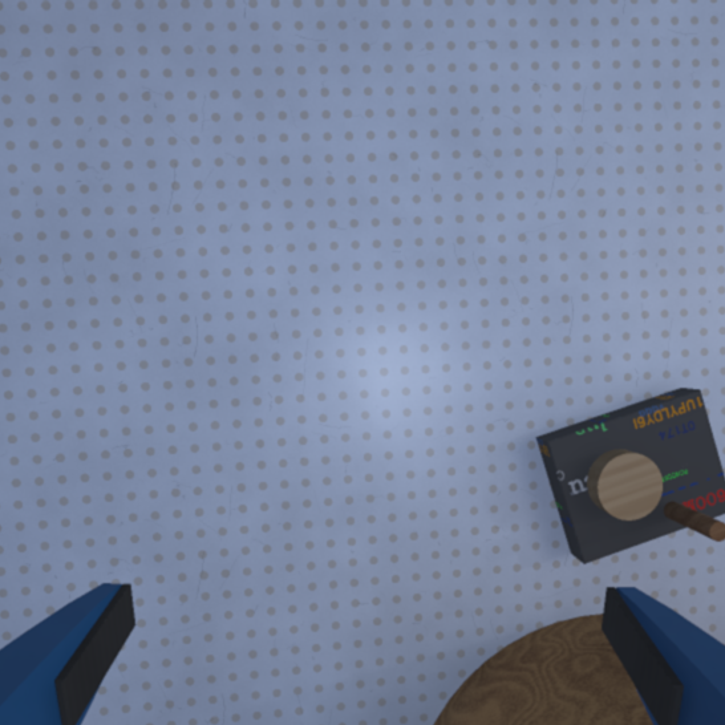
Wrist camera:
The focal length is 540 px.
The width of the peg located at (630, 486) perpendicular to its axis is 29 mm.
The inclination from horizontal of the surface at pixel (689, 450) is 0 deg.
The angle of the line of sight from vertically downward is 5 deg.
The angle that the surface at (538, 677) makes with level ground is 80 deg.
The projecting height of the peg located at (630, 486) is 9 mm.
